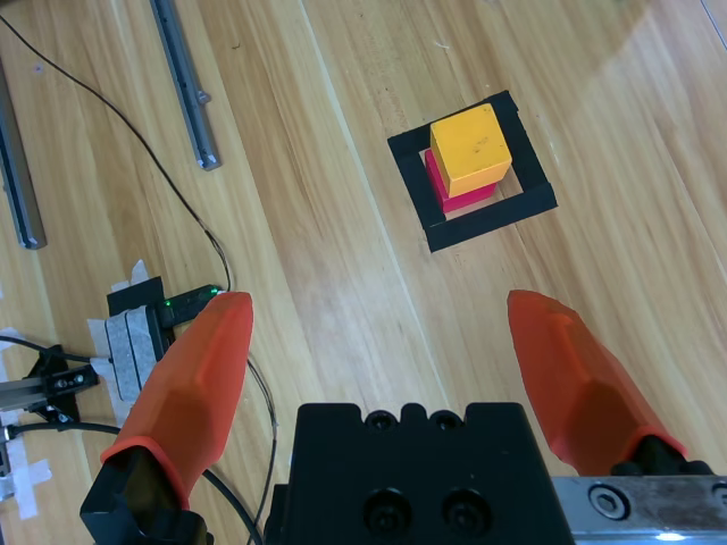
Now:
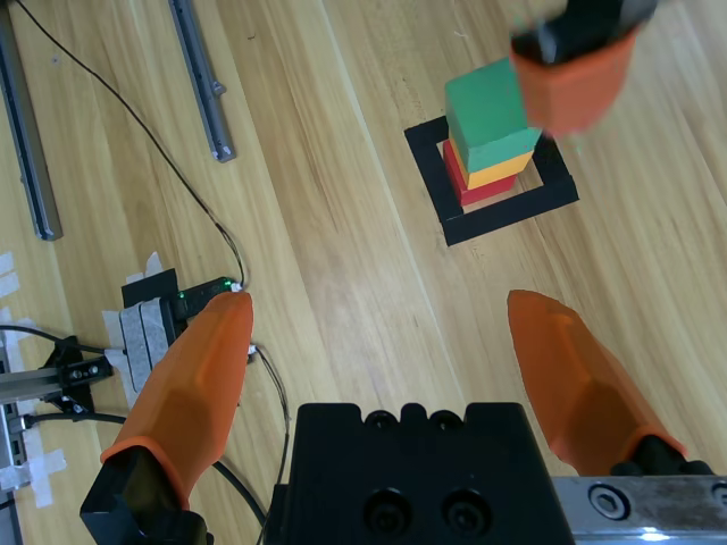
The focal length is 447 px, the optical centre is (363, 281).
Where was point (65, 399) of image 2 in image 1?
[50, 408]
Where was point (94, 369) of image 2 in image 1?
[80, 378]
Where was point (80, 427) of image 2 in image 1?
[65, 437]
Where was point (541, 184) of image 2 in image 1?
[521, 191]
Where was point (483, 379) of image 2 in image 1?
[467, 383]
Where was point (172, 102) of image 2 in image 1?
[157, 111]
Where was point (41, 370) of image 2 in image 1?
[25, 380]
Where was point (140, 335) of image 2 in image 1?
[126, 343]
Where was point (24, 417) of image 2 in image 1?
[7, 427]
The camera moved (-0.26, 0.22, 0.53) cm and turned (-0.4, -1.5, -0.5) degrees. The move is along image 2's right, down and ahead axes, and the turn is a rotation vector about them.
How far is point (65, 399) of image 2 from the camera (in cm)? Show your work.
Same point in image 1: (50, 408)
Lens distortion: small
Corrected for the turn = (50, 408) rotated by (0.4, 1.5, 0.5) degrees = (67, 400)
Shift in x = 67 − 65 = 2 px, too small to triangulate
Depth ≈ 38.1 cm
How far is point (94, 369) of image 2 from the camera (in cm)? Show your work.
Same point in image 1: (80, 378)
Lens distortion: small
Corrected for the turn = (80, 378) rotated by (0.4, 1.5, 0.5) degrees = (96, 371)
Shift in x = 96 − 94 = 2 px, too small to triangulate
Depth ≈ 38.7 cm
